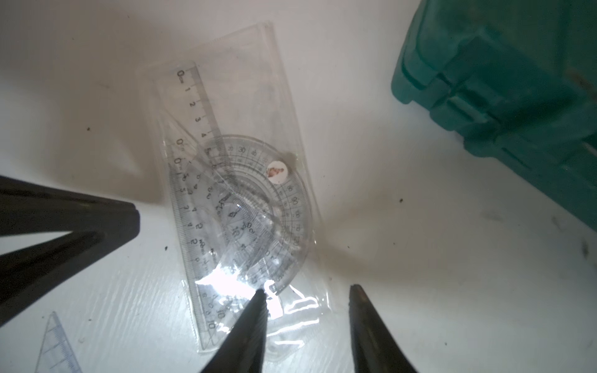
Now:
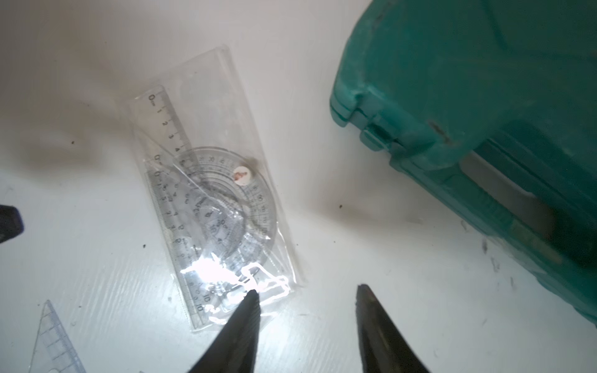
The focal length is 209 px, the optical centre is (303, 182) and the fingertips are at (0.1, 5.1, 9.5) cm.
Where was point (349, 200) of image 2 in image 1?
[408, 196]
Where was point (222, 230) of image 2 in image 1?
[246, 234]
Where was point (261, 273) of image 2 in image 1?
[287, 292]
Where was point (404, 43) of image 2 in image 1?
out of view
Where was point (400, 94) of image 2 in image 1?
[525, 38]
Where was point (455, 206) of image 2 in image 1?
[568, 194]
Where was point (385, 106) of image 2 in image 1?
[496, 57]
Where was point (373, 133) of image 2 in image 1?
[466, 99]
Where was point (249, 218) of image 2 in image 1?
[280, 223]
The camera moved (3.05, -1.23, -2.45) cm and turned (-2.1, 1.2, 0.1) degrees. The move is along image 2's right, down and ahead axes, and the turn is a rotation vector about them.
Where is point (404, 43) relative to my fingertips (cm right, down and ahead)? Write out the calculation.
Match in image 1: out of view, so can't triangulate
Depth by eye ≈ 9.3 cm
Right of the camera ≈ 4.5 cm
Down from the camera ≈ -5.8 cm
From the fingertips = (right, down, depth) − fingertips = (4.5, -5.8, 9.3) − (0.1, 5.1, 9.5) = (4.4, -10.9, -0.2) cm
Between the fingers? no
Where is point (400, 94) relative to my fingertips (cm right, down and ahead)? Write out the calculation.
Match in image 1: (525, 38)
Lens distortion: small
Without the rotation = (525, 38) rotated by (2.1, -1.2, -0.1) degrees = (521, 29)
Disparity in x = 521 − 400 = 121 px
Pixels from centre = 521 − 303 = 218 px
Depth = (focal length × move right − pixels from centre × move ahead) / disparity = (209 × 3.05 − 218 × (-2.45)) / 121 = (637.45 − (-534.1)) / 121 = 1171.55 / 121 = 9.7 cm
Right of the camera ≈ 4.5 cm
Down from the camera ≈ -3.8 cm
From the fingertips = (right, down, depth) − fingertips = (4.5, -3.8, 9.7) − (0.1, 5.1, 9.5) = (4.4, -8.9, 0.2) cm
Between the fingers? no
